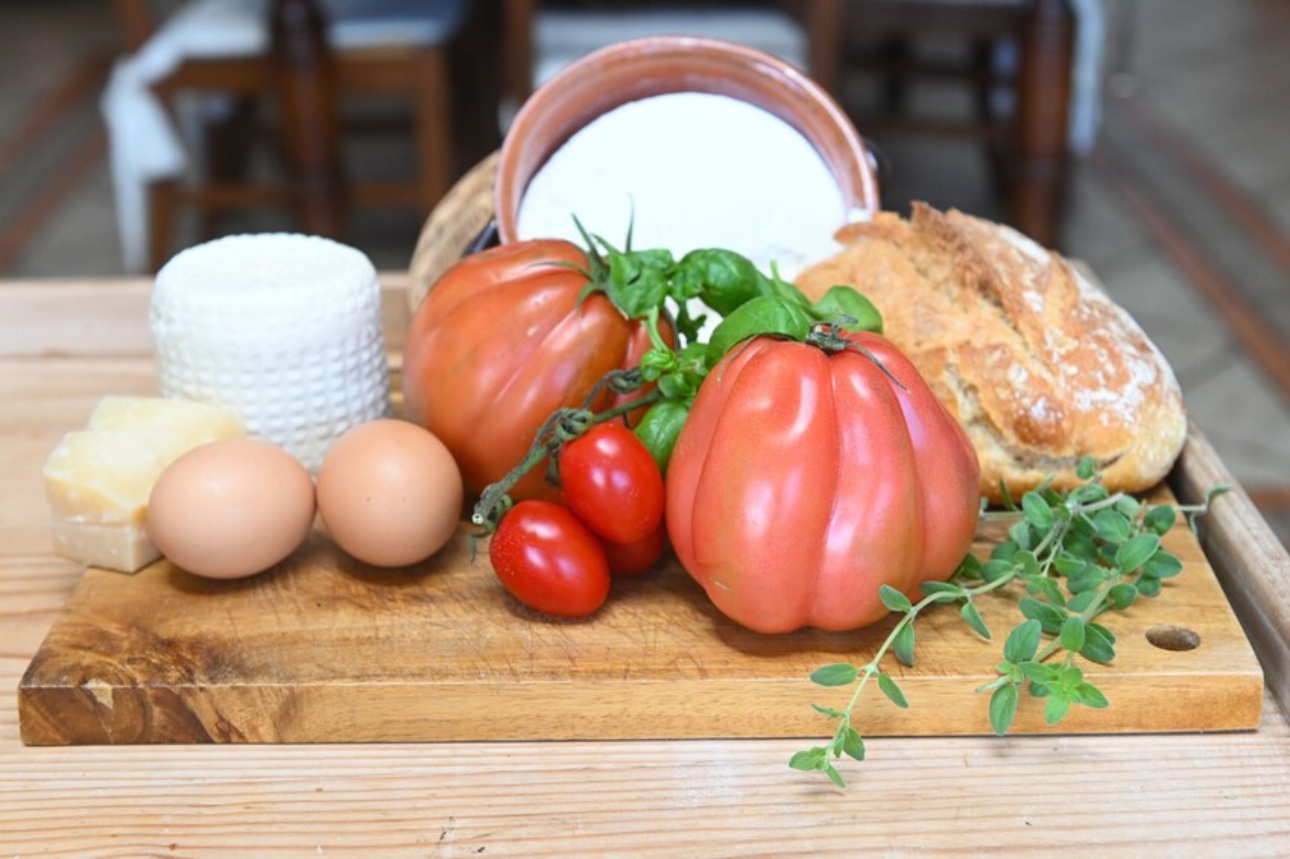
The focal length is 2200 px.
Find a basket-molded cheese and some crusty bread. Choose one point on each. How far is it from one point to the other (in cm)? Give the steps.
Basket-molded cheese: pixel (274, 336), depth ~ 80.5 cm
Crusty bread: pixel (1017, 350), depth ~ 81.2 cm
Offset across the image ~ 27.3 cm
Depth offset = 81.2 - 80.5 = 0.7 cm
Distance = sqrt(offset across the image**2 + depth offset**2) = sqrt(27.3**2 + 0.7**2) = 27.3 cm
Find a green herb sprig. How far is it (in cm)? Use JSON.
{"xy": [1053, 607], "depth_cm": 72.8}
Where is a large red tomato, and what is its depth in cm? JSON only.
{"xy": [819, 485], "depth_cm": 70.8}
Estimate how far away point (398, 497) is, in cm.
75.0
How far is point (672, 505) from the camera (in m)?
0.73
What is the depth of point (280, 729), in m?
0.72
